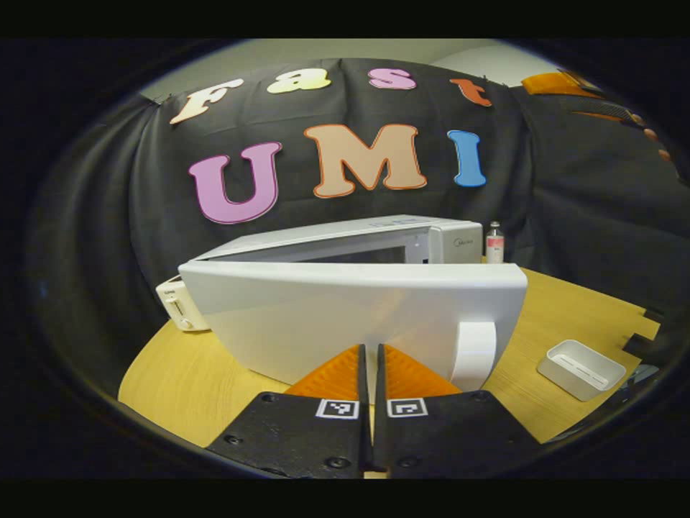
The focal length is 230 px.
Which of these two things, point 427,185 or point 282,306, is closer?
point 282,306

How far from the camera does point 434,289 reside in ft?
0.38

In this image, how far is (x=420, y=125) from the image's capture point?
61.0cm

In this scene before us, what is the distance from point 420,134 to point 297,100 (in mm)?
416

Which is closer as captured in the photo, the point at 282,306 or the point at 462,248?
the point at 282,306

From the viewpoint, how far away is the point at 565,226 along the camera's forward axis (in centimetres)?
57.0

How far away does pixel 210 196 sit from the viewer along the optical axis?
1.909 ft

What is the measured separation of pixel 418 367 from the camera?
0.353 feet

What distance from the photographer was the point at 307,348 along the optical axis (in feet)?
0.61

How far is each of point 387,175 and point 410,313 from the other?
62.3 centimetres

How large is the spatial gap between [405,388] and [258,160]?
0.68 m

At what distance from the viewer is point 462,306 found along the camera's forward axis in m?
0.12

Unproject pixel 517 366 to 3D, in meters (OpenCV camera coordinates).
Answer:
(0.249, 0.181, 0.230)

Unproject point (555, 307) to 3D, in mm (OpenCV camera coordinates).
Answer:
(464, 122, 340)

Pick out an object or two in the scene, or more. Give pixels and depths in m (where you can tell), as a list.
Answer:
- toaster (179, 307): 0.419 m
- empty white tray (578, 369)
- tabletop (199, 373): 0.306 m
- small bottle (494, 244): 0.600 m
- microwave door (342, 316): 0.149 m
- microwave oven (413, 238): 0.303 m

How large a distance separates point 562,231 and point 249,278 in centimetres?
102.6

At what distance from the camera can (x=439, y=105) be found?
588 mm

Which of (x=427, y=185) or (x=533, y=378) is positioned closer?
(x=533, y=378)
